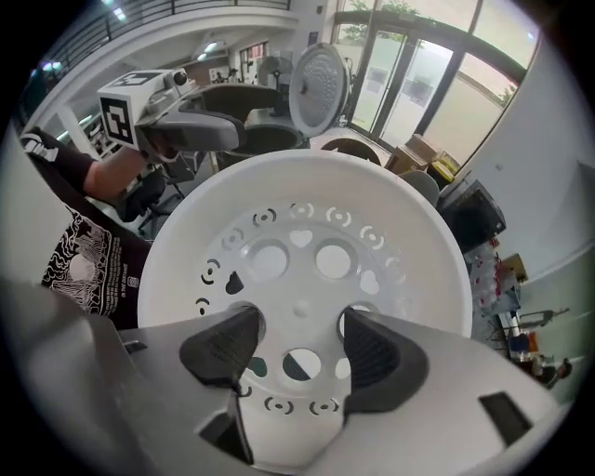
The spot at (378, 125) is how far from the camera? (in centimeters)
It's 310.3 cm away.
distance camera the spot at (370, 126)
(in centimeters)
It's about 334.3 cm away.
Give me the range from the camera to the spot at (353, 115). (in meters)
About 3.515 m from the camera.
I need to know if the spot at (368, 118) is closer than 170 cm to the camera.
no
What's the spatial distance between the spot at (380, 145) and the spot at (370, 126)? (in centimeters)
It's about 66.5 cm.
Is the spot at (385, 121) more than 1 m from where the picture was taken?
yes
